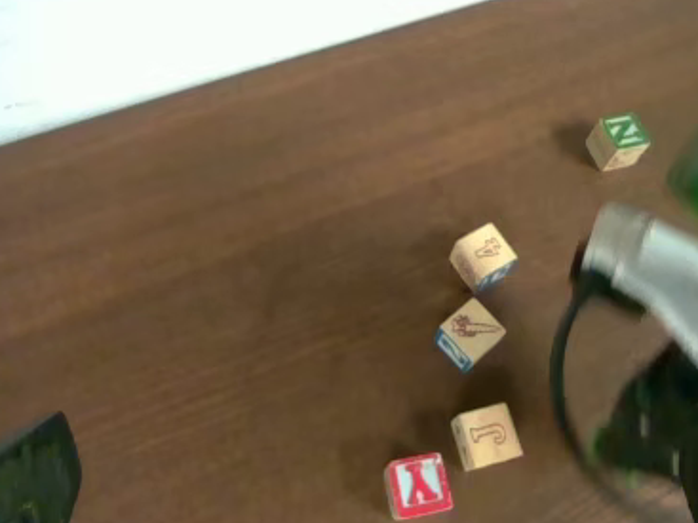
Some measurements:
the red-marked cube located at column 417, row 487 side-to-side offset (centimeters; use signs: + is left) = -1.9
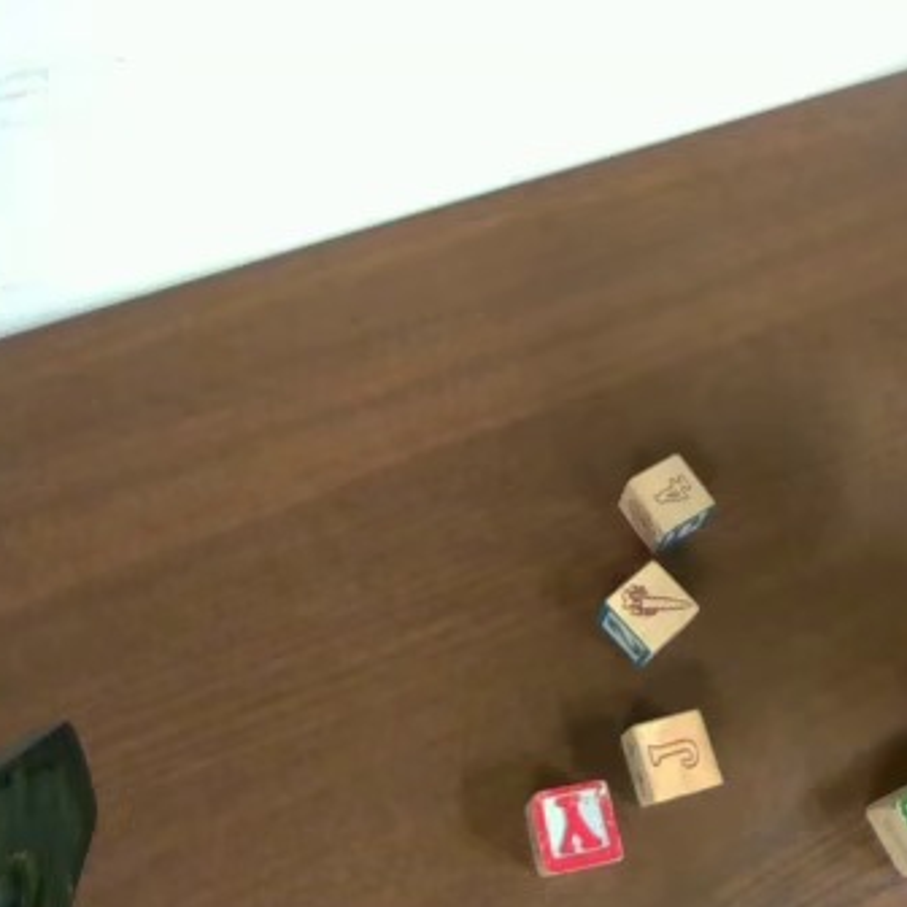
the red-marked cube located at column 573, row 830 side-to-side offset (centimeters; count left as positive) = -1.9
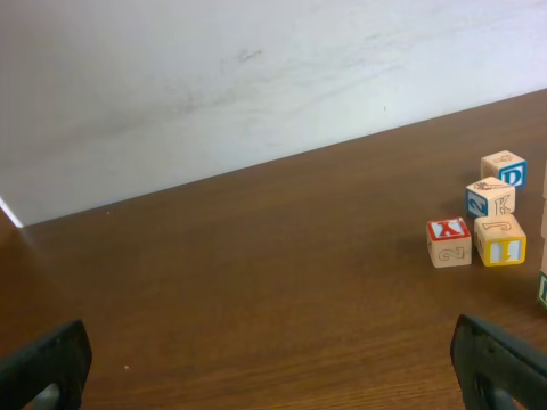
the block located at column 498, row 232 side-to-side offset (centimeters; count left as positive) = -18.5
